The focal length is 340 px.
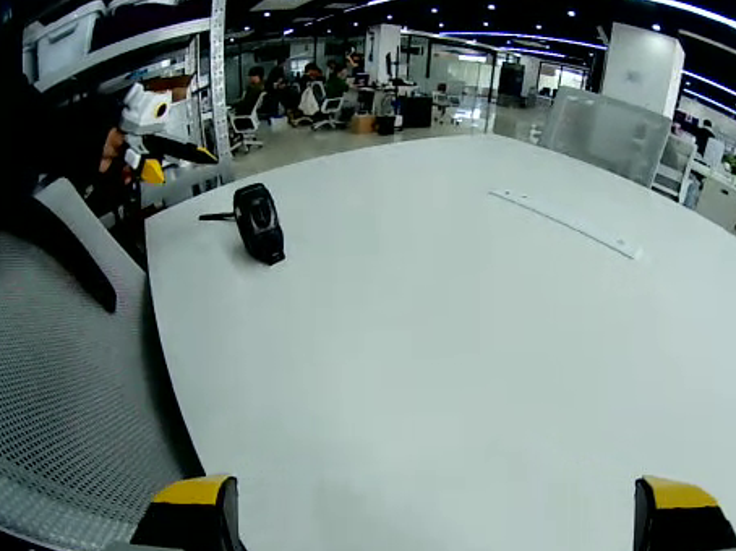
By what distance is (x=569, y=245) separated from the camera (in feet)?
1.463

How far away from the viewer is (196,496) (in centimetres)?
7.8

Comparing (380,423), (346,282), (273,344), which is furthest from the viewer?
(346,282)

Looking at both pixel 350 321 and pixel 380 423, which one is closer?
pixel 380 423

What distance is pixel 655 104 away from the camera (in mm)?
3209

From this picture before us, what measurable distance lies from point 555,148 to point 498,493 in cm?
126.2

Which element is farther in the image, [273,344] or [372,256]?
[372,256]

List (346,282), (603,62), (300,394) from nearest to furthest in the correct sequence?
(300,394) → (346,282) → (603,62)

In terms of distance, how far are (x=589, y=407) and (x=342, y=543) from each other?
21.5 cm

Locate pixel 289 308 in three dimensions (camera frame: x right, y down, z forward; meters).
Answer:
(-0.081, 0.032, 0.346)

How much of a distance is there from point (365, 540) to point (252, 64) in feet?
22.329

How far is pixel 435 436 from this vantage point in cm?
21.8

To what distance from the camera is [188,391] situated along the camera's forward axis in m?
0.261

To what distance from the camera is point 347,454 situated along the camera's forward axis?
0.692ft

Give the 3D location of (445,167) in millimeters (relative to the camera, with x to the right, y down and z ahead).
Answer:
(169, -252, 753)

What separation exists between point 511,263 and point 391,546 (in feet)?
1.144

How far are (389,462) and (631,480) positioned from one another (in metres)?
0.181

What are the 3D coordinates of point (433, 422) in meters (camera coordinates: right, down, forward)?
(0.045, 0.105, 0.228)

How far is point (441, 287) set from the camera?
1.194 feet

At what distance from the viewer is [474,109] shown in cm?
533.9

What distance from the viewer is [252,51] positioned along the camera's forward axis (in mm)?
5135

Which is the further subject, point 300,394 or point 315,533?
point 300,394

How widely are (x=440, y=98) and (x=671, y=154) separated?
4.186 meters
